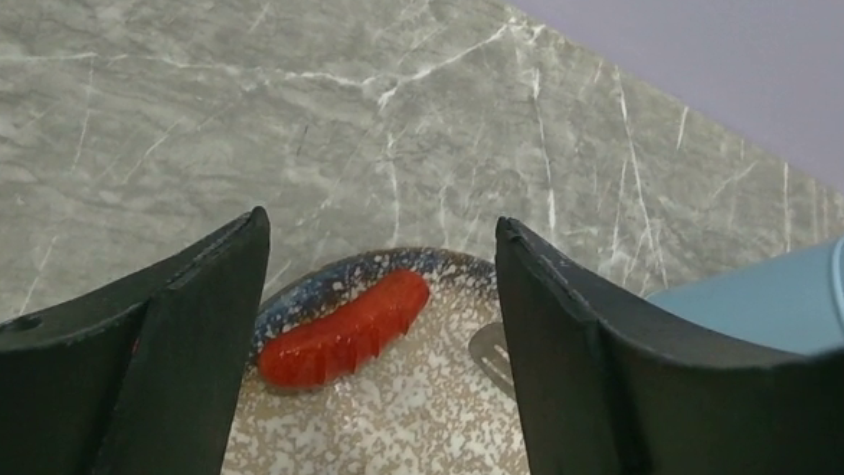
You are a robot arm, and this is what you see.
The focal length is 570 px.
<question>Fingertips to the bare speckled plate @ (415, 426), what's the distance, in inches?</question>
<answer>About 6.9 in</answer>
<question>What is the remaining forward travel for the fingers to reach the red sausage, in inches?</question>
<answer>About 0.5 in</answer>
<question>from the fingertips, is the blue cup under 20 in away
Yes or no?</question>
<answer>Yes</answer>
<question>Relative to my fingertips, how far to the side is the red sausage, in inches?</question>
<answer>1.2 in left</answer>
